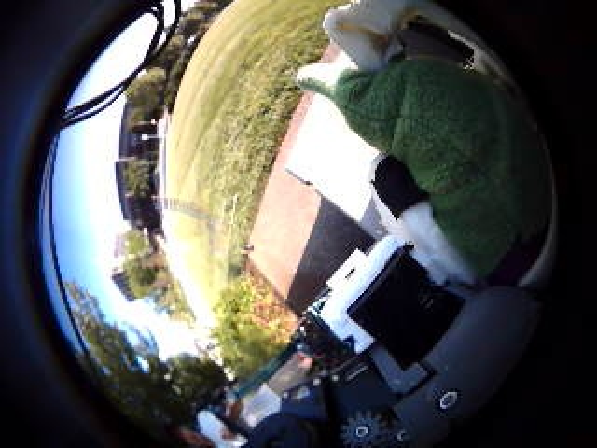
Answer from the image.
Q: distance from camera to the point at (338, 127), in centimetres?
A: 40.7 cm
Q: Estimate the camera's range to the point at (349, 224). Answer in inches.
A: 39.6 in
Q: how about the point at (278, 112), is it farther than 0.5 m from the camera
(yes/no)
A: yes
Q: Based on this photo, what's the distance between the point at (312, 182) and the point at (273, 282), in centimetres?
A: 167.0 cm
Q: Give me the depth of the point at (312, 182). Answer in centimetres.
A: 52.3 cm
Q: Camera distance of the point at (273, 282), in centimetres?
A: 181.2 cm
